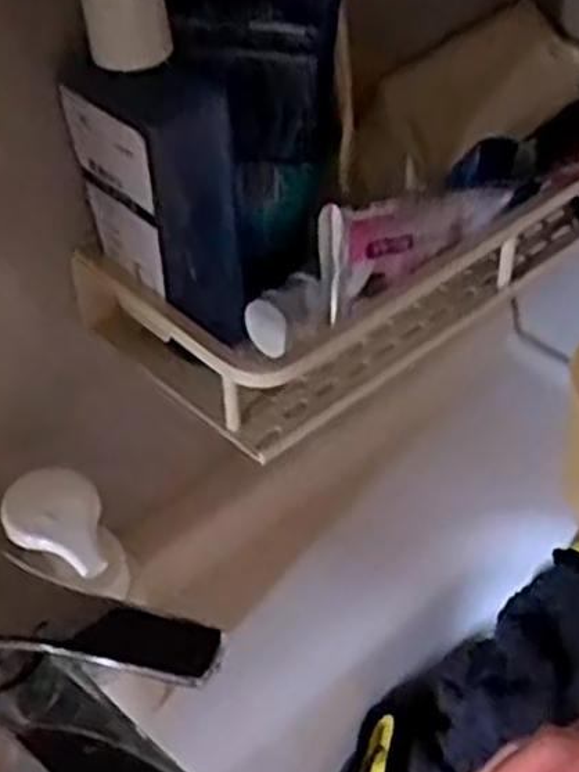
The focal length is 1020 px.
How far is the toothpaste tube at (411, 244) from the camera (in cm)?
41.2
